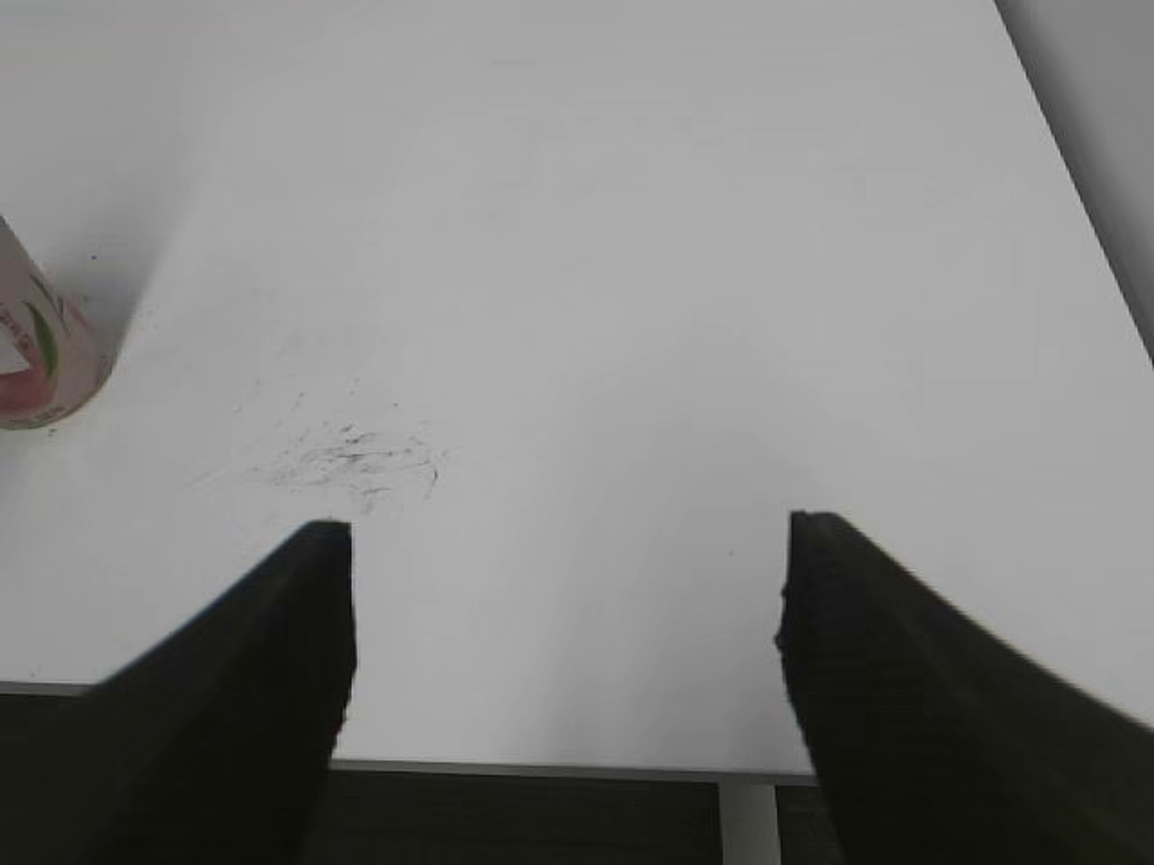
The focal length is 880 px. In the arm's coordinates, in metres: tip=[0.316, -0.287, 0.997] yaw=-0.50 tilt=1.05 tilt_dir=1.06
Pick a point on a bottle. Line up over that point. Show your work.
Bottle: pixel (54, 368)
Going straight down, the gripper lands at: (552, 860)
Error right in the image ≈ -0.222 m
Error up in the image ≈ 0.199 m
Image right, in the arm's axes = (cos(yaw), sin(yaw)) = (cos(-0.50), sin(-0.50)) = (0.878, -0.479)
Image up, in the arm's axes = (-sin(yaw), cos(yaw)) = (0.479, 0.878)
Move = error right * image right + error up * image up = -0.222 * (0.878, -0.479) + 0.199 * (0.479, 0.878) = (-0.100, 0.281) m
Goal = tip + move = (0.316, -0.287) + (-0.100, 0.281) = (0.216, -0.006) m
Length of the move = sqrt((-0.100)^2 + 0.281^2) = 0.298 m
Lined up to begin with (within 0.02 m)? 0.298 >= 0.02, so no
